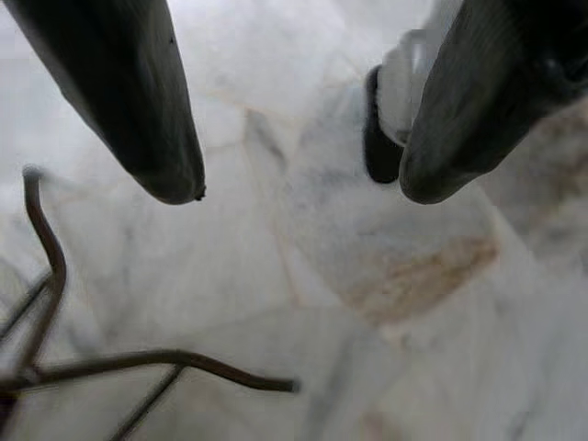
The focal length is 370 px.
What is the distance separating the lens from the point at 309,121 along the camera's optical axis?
0.643 metres

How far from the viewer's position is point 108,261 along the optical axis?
71.9cm

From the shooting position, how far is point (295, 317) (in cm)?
69.3

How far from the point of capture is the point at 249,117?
0.659m

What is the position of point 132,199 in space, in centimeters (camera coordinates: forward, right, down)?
(69.9, -31.5, -4.8)

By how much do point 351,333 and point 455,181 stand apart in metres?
0.629

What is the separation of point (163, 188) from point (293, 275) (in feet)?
1.957

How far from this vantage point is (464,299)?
2.119ft

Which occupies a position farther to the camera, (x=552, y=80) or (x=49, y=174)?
(x=49, y=174)

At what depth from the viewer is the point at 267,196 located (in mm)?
667

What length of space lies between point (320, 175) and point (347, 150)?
0.065 m

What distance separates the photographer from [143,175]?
0.284 ft

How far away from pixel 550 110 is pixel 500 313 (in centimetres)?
67.6

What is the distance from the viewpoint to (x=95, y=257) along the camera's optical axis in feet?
2.353

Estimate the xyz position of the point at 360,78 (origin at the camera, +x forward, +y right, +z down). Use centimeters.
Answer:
(62.8, 11.3, -25.4)

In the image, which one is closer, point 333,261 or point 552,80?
point 552,80

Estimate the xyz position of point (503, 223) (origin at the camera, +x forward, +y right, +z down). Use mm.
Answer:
(626, 361, -2)

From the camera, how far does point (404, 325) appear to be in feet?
2.167

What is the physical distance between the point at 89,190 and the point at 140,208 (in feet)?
0.352

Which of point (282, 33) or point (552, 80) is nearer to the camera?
point (552, 80)

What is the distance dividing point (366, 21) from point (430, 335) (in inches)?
22.32
